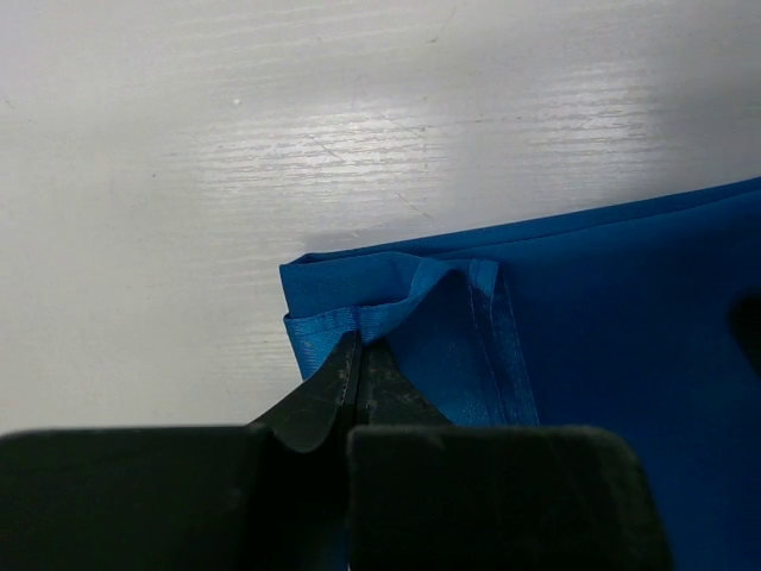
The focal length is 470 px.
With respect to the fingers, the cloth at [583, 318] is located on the right.
